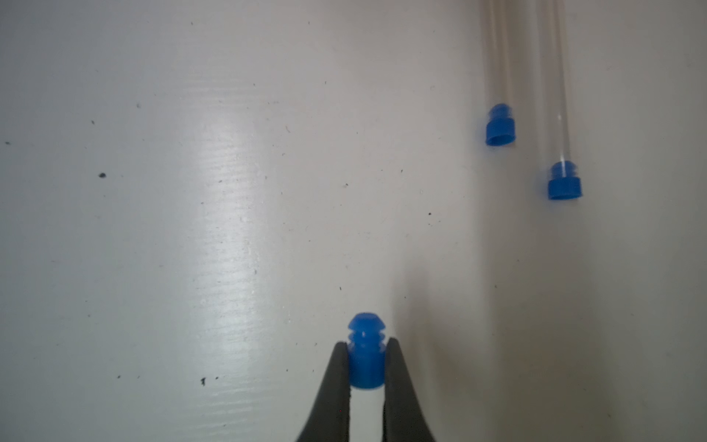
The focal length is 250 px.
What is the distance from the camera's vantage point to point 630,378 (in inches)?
6.00

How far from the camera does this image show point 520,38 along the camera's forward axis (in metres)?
0.160

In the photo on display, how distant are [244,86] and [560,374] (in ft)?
0.826

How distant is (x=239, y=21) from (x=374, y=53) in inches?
3.33

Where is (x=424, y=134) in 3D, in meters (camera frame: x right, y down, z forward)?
(0.040, -0.047, 0.154)

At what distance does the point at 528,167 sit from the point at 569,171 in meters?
0.023

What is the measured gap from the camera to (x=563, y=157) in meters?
0.158

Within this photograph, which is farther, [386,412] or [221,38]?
[221,38]

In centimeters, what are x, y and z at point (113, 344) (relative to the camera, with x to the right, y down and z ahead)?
(-13.7, 6.7, 13.8)

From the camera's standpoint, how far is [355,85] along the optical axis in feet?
0.503

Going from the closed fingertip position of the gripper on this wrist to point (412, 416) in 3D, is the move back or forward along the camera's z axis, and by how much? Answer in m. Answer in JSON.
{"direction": "back", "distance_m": 0.032}

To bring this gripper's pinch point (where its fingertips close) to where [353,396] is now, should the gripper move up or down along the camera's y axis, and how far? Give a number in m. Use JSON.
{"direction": "down", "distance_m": 0.047}

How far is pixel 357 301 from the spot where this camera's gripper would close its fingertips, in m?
0.051

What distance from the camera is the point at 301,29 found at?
0.504 ft

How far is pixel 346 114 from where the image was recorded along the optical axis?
0.152 metres

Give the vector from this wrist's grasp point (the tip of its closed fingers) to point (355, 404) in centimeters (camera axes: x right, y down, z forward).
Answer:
(-0.3, 5.1, 4.8)

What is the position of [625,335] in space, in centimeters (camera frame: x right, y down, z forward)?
(16.6, 6.9, 15.4)

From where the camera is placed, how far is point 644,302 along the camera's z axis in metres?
0.156

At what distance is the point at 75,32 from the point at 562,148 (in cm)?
30.4

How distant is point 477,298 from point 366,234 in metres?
0.076

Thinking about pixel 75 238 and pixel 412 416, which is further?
pixel 75 238

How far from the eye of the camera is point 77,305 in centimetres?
13.9

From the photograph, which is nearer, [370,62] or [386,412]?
[386,412]

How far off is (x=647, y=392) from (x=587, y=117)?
0.539 ft

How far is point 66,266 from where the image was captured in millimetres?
139
